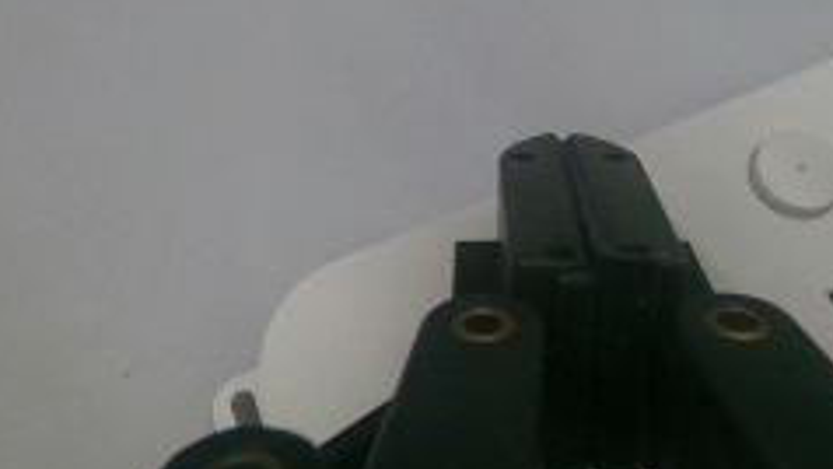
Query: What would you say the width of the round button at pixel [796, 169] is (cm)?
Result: Around 1.3 cm
